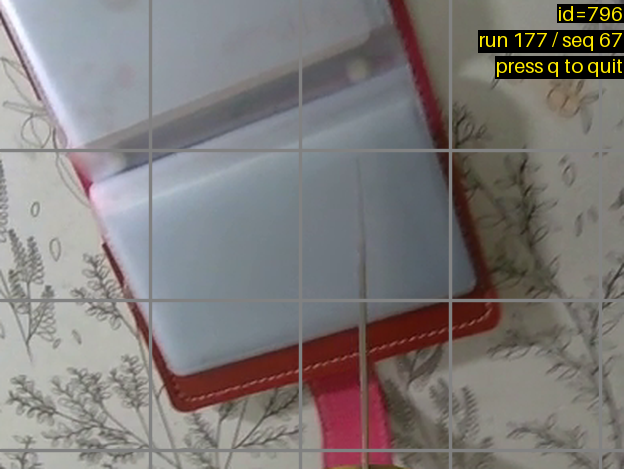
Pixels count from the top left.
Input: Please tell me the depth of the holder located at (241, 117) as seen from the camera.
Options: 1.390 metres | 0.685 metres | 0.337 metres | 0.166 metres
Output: 0.166 metres
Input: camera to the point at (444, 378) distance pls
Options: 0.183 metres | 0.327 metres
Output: 0.183 metres
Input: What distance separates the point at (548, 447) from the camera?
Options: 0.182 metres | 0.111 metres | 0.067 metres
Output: 0.182 metres
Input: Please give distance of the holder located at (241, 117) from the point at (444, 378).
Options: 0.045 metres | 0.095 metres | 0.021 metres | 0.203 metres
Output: 0.095 metres
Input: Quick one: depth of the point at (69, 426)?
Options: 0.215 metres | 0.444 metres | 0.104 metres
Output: 0.215 metres
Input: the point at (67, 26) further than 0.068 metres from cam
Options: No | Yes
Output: Yes
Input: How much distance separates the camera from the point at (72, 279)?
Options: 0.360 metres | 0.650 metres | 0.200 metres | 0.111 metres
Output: 0.200 metres
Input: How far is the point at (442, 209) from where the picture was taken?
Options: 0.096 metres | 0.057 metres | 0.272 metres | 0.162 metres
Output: 0.162 metres
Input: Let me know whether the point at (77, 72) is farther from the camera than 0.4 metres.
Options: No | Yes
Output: No
